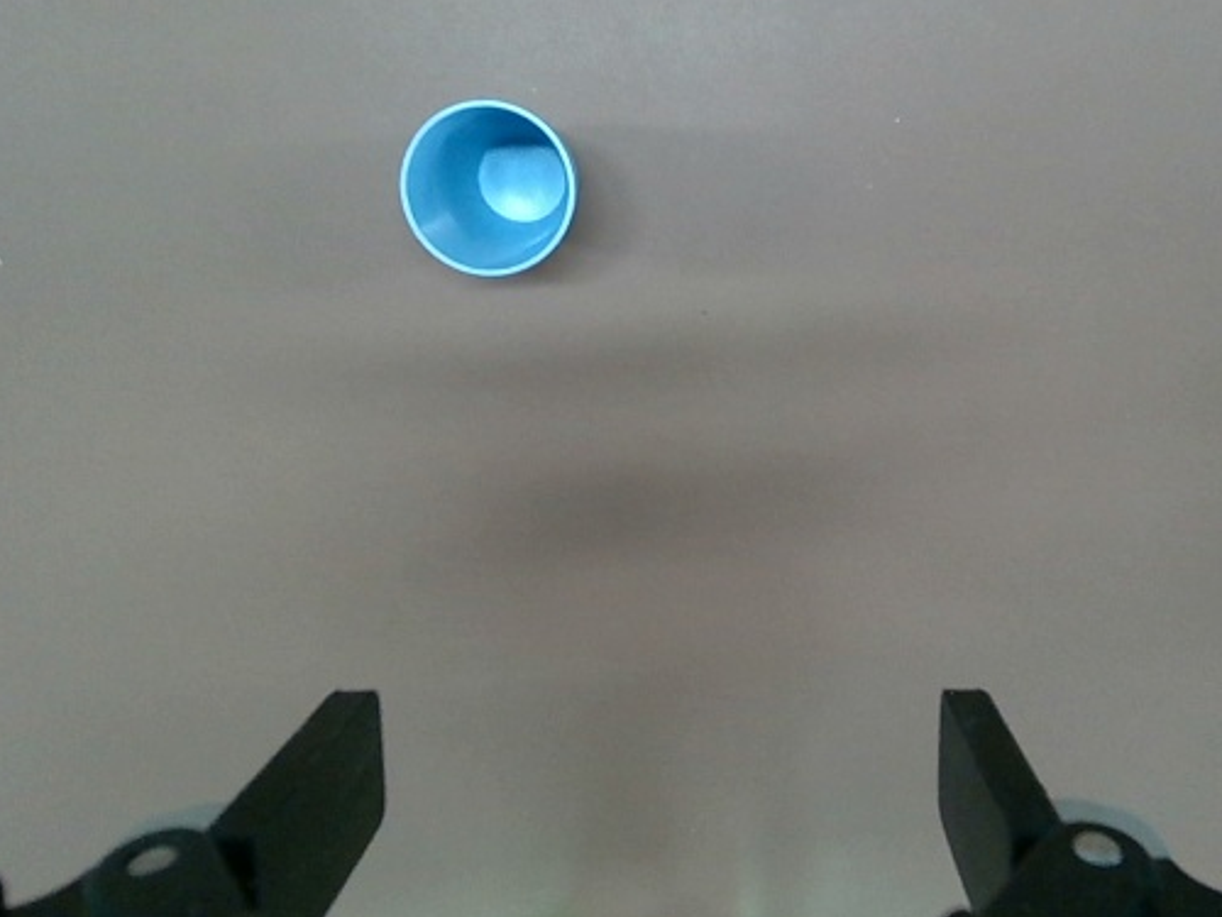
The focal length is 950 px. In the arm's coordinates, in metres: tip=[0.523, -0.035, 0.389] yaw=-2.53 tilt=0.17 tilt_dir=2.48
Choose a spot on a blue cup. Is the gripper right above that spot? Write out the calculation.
Blue cup: at (485, 169)
Spot straight below the gripper: (670, 291)
Error right in the image ≈ -0.100 m
Error up in the image ≈ 0.070 m
Image right, in the arm's axes = (cos(yaw), sin(yaw)) = (cos(-2.53), sin(-2.53)) = (-0.819, -0.574)
Image up, in the arm's axes = (-sin(yaw), cos(yaw)) = (0.574, -0.819)
Move = error right × image right + error up × image up = -0.100 × (-0.819, -0.574) + 0.070 × (0.574, -0.819) = (0.122, 0.000) m
Goal = tip + move = (0.523, -0.035) + (0.122, 0.000) = (0.645, -0.035) m
Length of the move = √(0.122² + 0.000²) = 0.122 m
Lined up (within 0.02 m)? 0.122 ≥ 0.02, so no
